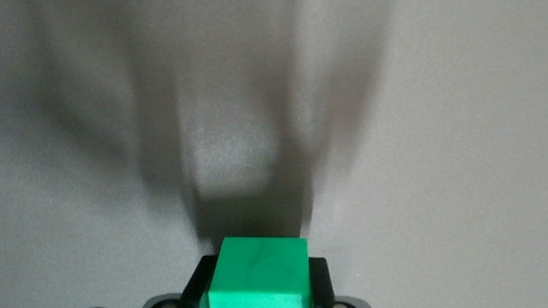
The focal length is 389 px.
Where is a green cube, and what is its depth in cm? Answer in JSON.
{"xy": [260, 302], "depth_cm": 12.8}
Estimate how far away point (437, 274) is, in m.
0.197
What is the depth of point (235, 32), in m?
0.135
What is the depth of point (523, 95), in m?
0.153
